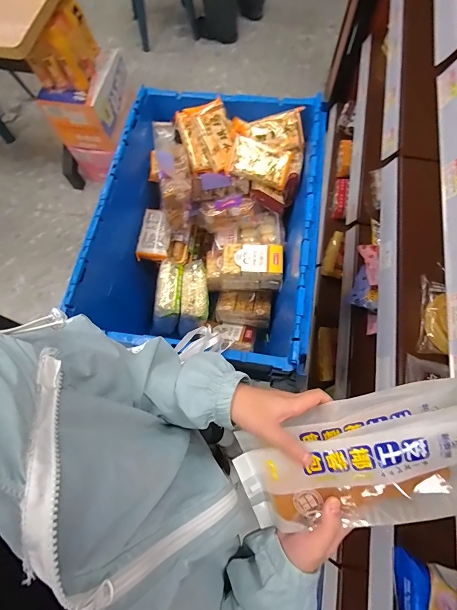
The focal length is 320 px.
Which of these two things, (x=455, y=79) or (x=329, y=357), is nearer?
(x=455, y=79)

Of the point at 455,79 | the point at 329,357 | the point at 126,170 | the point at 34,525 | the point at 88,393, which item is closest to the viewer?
the point at 34,525

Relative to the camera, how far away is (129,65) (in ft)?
6.783

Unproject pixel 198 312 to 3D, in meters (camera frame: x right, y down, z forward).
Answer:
(-0.066, 0.017, 0.692)

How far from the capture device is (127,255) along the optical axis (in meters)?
0.711

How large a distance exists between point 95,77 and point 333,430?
1619 millimetres

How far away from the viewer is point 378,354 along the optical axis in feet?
2.041

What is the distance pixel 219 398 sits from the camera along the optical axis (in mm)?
334

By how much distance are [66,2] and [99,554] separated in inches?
67.10

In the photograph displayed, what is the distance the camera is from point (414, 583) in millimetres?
457

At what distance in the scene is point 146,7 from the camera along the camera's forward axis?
82.90 inches

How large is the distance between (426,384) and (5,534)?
1.200 feet

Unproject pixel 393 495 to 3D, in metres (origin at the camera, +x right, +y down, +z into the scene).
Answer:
(0.155, 0.179, 0.299)

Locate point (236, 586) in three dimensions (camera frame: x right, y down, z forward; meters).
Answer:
(0.008, 0.286, 0.324)

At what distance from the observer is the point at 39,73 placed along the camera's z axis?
4.134 ft

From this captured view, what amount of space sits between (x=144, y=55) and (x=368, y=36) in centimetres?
144.6

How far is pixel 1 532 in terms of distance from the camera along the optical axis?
0.157m

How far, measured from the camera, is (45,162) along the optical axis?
1869mm

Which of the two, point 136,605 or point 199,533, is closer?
point 136,605

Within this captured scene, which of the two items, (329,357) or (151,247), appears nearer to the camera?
(151,247)

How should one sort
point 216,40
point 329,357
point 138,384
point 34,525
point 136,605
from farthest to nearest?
point 216,40, point 329,357, point 138,384, point 136,605, point 34,525

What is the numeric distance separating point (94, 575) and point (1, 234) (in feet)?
6.184

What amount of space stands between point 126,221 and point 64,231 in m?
1.140
